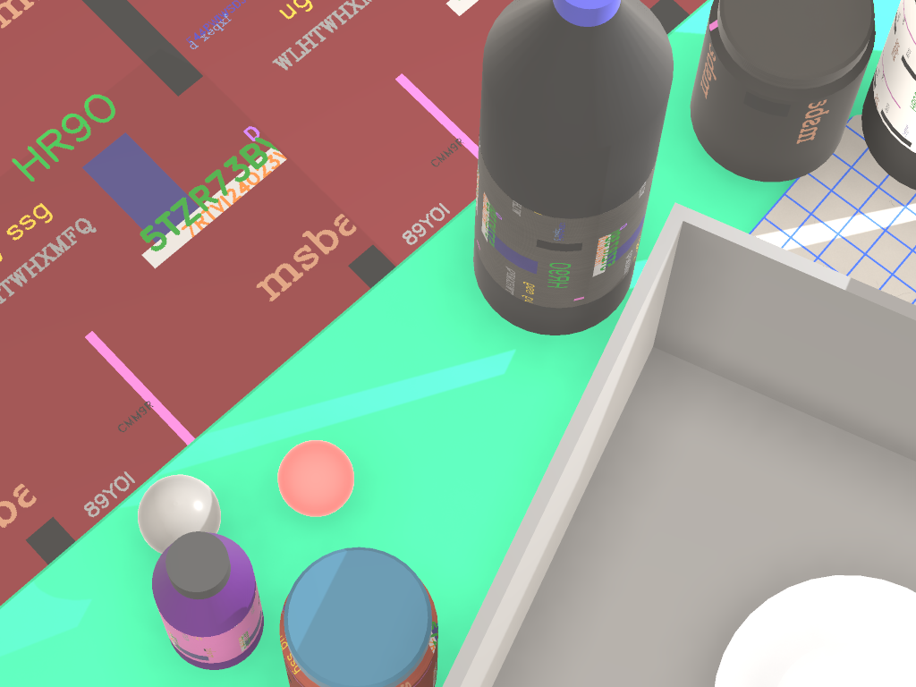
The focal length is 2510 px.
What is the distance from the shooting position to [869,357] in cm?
123.8

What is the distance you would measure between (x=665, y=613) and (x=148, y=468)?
0.967 meters

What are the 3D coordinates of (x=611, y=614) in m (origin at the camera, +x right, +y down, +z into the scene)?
(0.079, 0.140, 1.297)

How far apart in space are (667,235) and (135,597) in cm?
34.1

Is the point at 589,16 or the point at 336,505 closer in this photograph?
the point at 589,16

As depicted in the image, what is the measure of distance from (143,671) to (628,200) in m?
0.347

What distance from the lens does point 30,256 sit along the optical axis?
7.410 ft

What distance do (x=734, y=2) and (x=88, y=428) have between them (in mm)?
1055

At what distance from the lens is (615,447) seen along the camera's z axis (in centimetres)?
133.0

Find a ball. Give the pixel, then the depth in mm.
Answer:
(316,478), 1284 mm

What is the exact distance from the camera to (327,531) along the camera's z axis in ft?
4.313

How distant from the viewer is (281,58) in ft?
7.656

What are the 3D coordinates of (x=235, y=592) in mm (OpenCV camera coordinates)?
(-107, 120, 1210)

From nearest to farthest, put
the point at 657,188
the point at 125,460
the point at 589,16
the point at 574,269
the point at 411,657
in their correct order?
the point at 589,16 → the point at 411,657 → the point at 574,269 → the point at 657,188 → the point at 125,460

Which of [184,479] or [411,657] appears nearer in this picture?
[411,657]

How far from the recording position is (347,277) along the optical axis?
225.5 cm

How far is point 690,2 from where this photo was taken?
2.361 m

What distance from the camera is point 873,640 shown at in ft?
4.226
